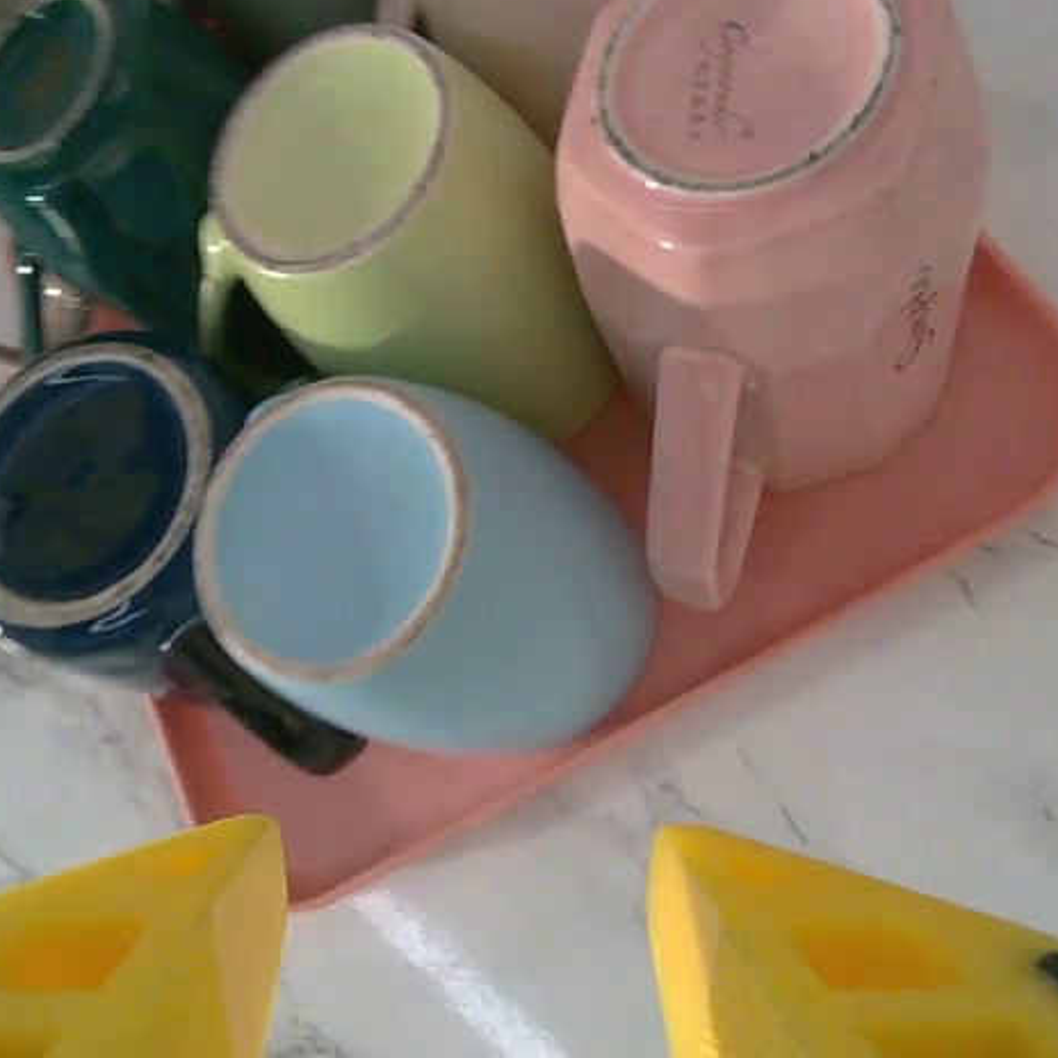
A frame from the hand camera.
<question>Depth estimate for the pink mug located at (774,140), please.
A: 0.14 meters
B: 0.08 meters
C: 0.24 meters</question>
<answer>A</answer>
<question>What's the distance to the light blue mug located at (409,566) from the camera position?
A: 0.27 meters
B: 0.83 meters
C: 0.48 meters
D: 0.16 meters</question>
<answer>D</answer>
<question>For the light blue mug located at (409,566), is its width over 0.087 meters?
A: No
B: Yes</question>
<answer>A</answer>
